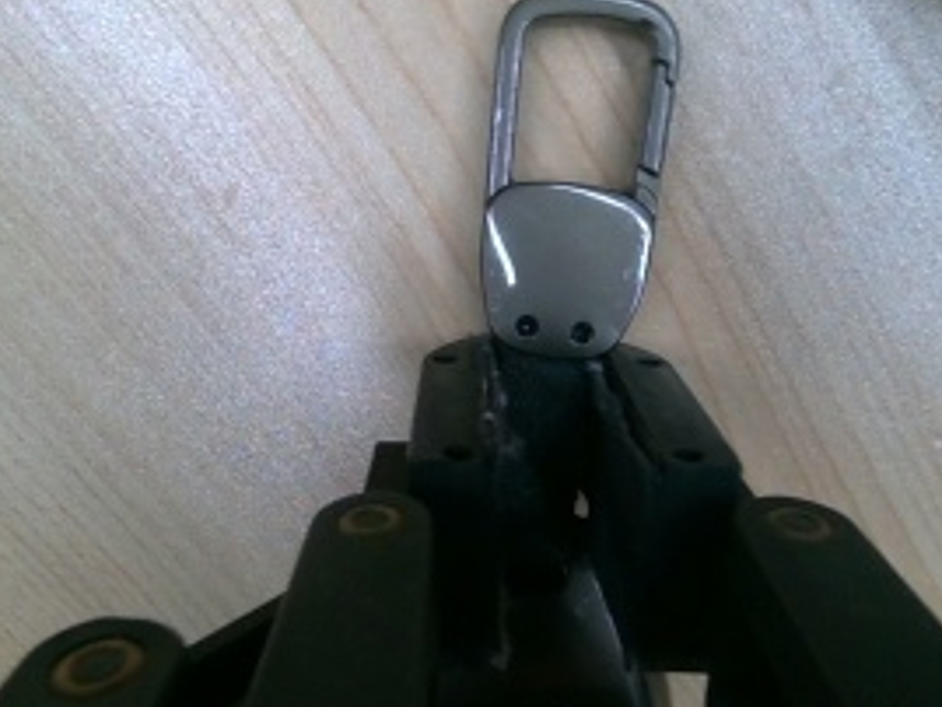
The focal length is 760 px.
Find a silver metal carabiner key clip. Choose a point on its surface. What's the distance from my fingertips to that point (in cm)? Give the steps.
Where the fingertips would meet: pixel (535, 422), depth ≈ 11.2 cm
Silver metal carabiner key clip: pixel (565, 232), depth ≈ 8.2 cm
Forward = object depth - fingertip depth = 8.2 - 11.2 = -3.0 cm
Right of the fingertips ≈ 0.1 cm
Down from the fingertips ≈ -2.2 cm
Total distance = √(forward² + right² + down²) = √((-3.0)² + 0.1² + (-2.2)²) = 3.7 cm
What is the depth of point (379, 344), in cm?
10.5
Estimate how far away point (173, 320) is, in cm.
10.4
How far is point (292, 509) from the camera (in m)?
0.113
